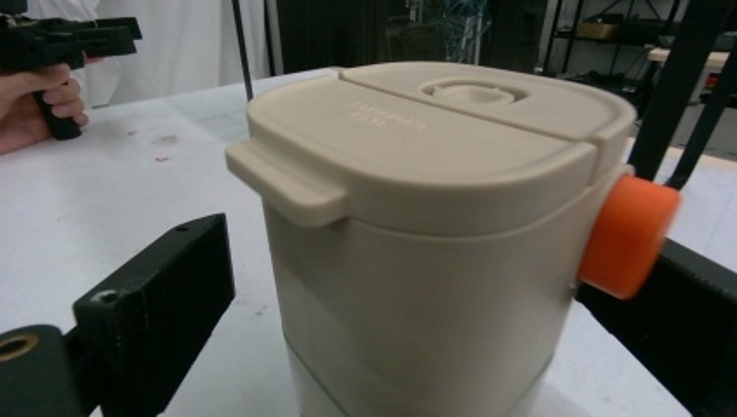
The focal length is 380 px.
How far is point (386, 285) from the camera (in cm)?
5.4
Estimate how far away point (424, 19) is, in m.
2.385
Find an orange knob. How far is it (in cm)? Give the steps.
Location: (628, 233)
Edges: (604, 290), (650, 183)
Size in the image = sqrt((650 - 604)^2 + (290 - 183)^2) = 116 px
Physical size: about 1.7 cm
Depth = focal length * physical size / size in the image = 380 * 1.7 / 116 = 5.6 cm
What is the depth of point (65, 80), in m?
0.349
